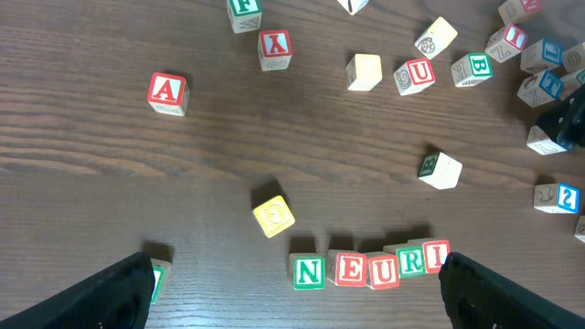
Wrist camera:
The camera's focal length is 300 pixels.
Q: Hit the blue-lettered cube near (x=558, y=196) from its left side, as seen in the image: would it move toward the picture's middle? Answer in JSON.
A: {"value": "no"}
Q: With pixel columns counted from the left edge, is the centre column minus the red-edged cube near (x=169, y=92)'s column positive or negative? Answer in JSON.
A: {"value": "positive"}
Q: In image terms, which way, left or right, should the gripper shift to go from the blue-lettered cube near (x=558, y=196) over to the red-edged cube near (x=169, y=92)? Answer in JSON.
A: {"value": "left"}
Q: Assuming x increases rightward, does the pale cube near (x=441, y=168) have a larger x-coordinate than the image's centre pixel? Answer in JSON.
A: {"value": "yes"}
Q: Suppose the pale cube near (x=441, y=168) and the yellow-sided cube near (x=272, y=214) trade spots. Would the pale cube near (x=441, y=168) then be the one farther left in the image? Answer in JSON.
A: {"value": "yes"}
